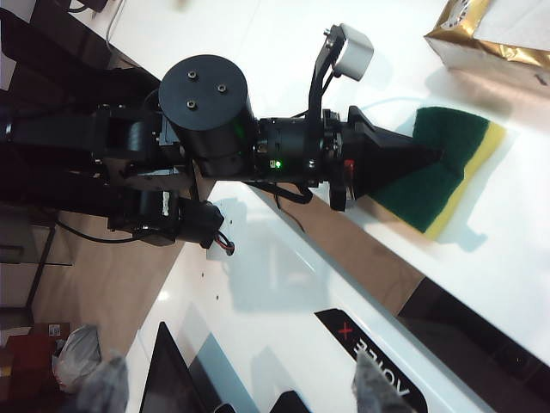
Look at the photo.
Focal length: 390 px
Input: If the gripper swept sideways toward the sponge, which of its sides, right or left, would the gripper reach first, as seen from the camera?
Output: left
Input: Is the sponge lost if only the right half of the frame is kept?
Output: no
